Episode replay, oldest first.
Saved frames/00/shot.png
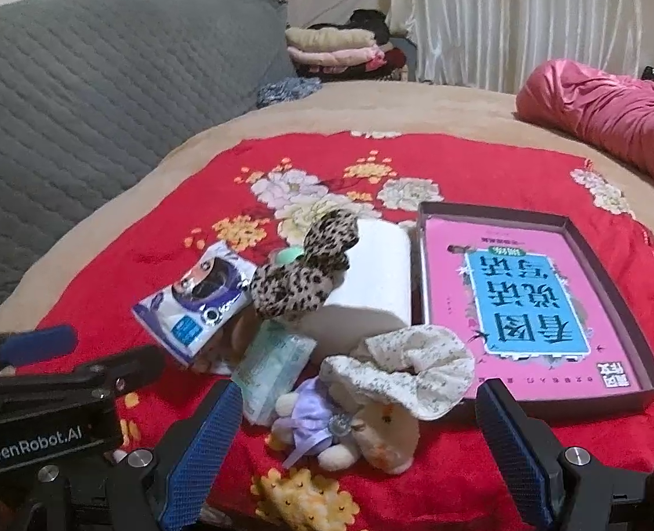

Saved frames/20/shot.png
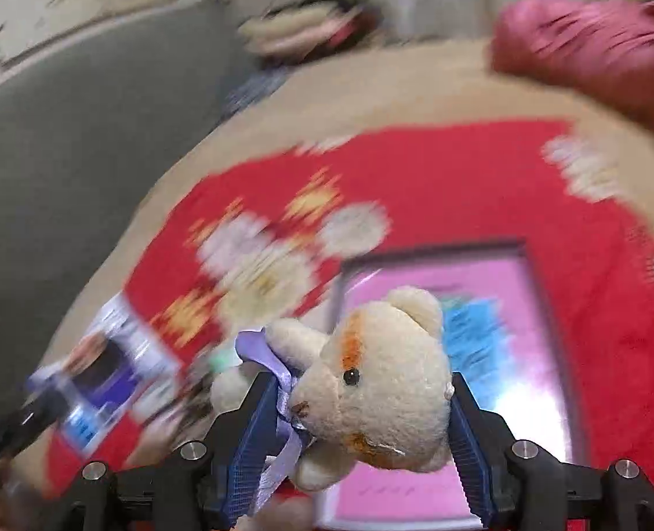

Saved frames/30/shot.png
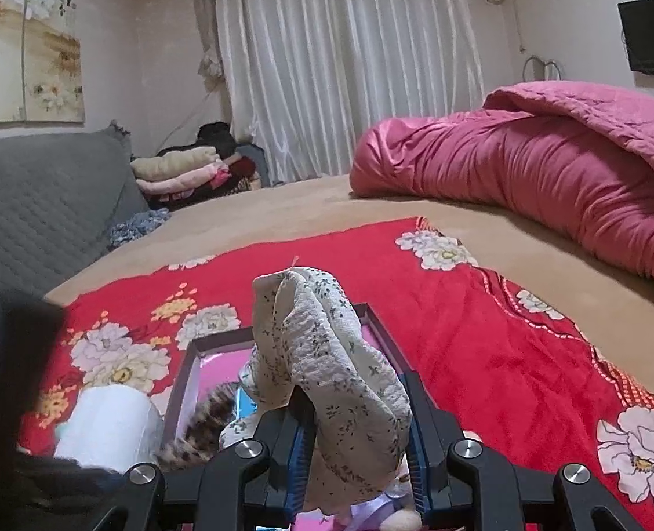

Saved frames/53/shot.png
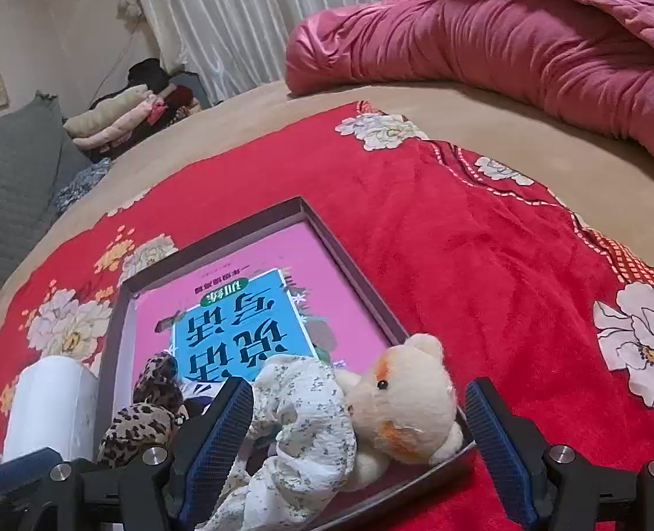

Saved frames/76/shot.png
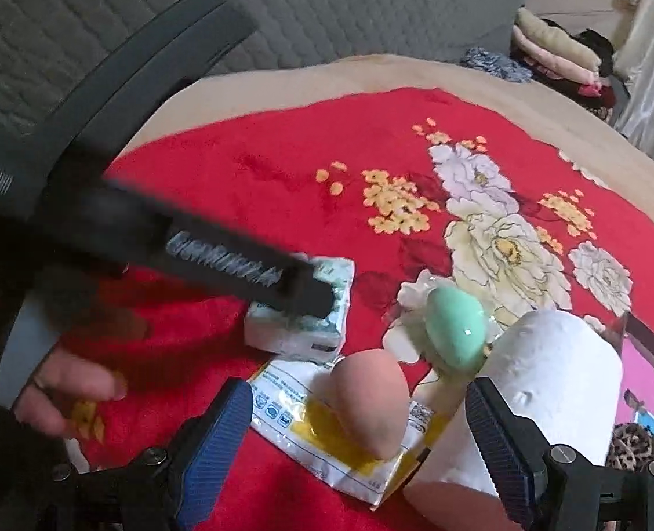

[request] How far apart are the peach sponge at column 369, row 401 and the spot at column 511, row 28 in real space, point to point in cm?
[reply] 192.5
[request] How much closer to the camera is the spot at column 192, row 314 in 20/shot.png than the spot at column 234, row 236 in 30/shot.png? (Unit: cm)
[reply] 48.8
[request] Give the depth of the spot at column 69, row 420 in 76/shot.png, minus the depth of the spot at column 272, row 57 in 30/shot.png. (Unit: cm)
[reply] -234.5
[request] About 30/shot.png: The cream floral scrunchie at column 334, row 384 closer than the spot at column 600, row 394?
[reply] Yes
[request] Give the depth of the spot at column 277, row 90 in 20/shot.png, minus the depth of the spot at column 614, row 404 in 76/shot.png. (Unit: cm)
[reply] 125.3
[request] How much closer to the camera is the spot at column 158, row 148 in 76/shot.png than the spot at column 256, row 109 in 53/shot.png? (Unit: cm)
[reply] 77.4
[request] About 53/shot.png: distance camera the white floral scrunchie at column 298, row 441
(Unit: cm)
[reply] 13.6
